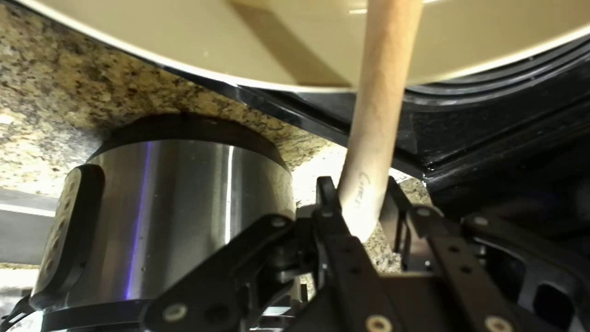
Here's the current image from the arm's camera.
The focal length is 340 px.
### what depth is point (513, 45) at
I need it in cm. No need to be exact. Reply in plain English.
From where the picture was taken, point (513, 45) is about 14 centimeters away.

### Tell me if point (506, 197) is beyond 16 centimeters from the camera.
yes

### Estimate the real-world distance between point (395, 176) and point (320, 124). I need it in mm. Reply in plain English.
Taking depth into account, point (395, 176) and point (320, 124) are 279 millimeters apart.

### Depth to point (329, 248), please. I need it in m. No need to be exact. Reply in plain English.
Measured from the camera, point (329, 248) is 0.10 meters away.

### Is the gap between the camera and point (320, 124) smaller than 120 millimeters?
no

